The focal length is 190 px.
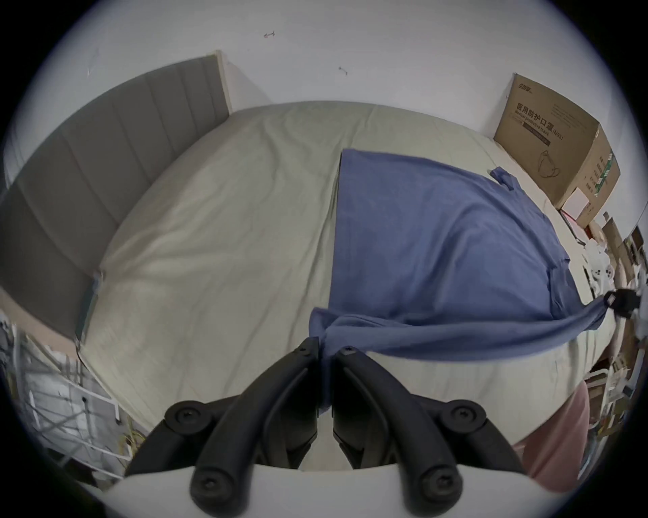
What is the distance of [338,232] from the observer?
9.52 inches

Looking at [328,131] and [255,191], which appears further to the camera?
[328,131]

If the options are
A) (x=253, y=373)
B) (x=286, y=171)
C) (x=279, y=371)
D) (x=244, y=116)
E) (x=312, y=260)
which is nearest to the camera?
(x=279, y=371)

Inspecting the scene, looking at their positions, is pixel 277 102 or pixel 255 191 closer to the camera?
pixel 255 191

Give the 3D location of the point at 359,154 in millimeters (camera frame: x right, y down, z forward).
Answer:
(69, -205, 335)

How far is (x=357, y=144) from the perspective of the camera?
0.369 m

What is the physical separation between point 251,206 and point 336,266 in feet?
0.510

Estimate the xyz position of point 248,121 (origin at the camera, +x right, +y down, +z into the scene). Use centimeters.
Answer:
(-23.0, -41.9, 45.1)

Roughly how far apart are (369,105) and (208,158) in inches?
23.64

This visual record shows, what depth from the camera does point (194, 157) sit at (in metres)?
0.353

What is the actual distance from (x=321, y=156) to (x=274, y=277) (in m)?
0.257

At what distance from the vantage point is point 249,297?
19.5 cm

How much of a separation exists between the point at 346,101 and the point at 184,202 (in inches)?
26.39

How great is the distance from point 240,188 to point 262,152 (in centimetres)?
12.0

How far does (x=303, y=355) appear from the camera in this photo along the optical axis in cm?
8.2

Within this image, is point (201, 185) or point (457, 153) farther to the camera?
point (457, 153)

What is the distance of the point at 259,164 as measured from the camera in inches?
12.56

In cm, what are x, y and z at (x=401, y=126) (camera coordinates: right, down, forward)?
(23.3, -40.3, 45.7)

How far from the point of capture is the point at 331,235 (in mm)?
240

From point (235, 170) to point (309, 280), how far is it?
26.6 cm

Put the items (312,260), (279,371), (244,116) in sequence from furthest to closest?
(244,116), (312,260), (279,371)

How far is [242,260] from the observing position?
0.711 ft

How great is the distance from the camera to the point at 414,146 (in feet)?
1.286
